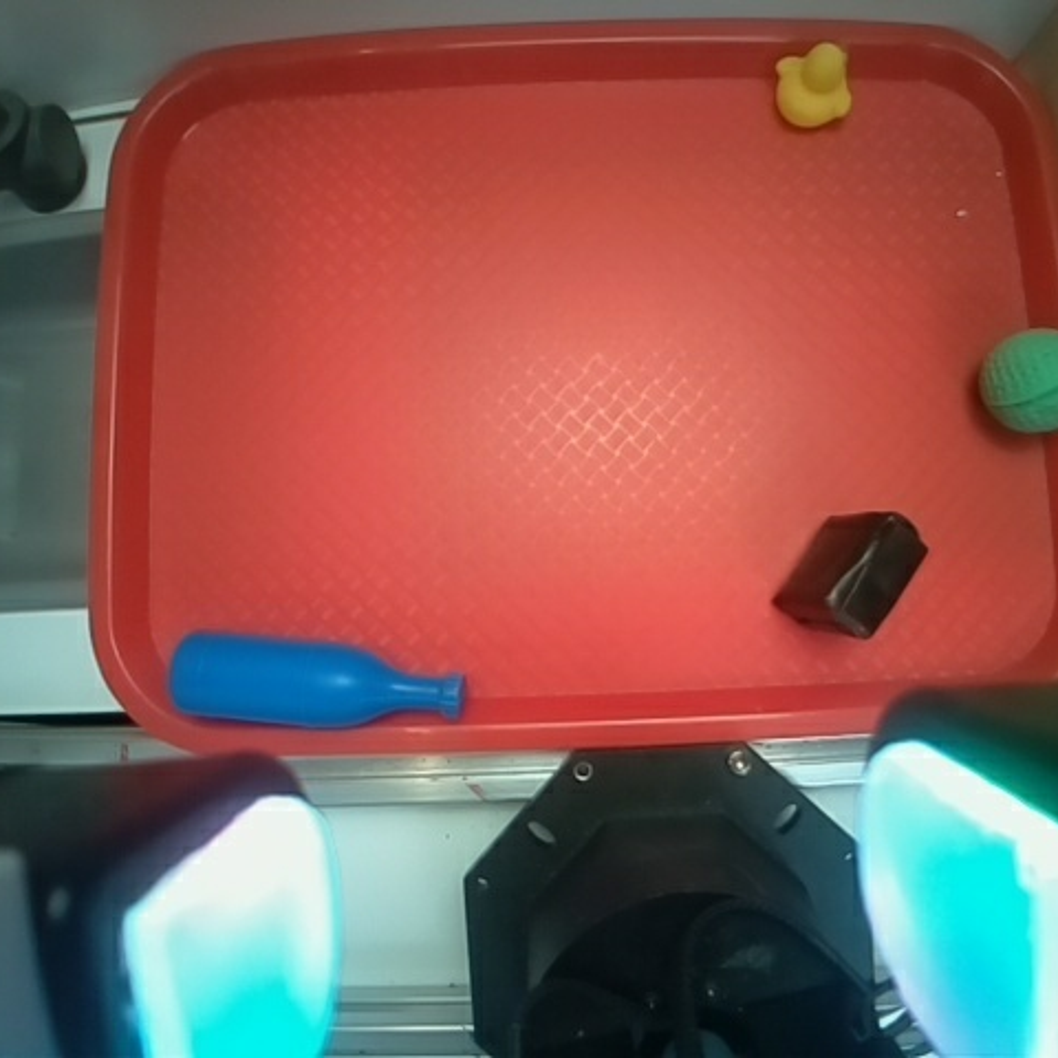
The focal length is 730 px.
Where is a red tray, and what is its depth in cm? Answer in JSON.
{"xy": [554, 351], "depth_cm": 30.1}
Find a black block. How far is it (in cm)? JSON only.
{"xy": [847, 571], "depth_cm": 25.5}
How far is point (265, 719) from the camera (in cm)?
27.1
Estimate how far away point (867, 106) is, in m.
0.31
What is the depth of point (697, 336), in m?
0.30
